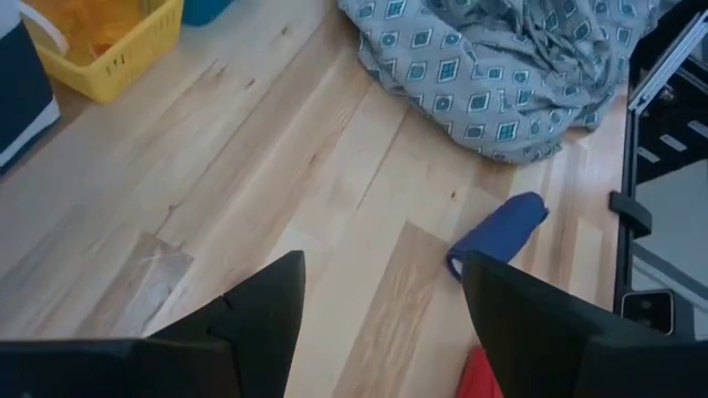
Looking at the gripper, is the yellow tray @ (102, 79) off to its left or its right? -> Left
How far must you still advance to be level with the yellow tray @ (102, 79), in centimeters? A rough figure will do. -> 16cm
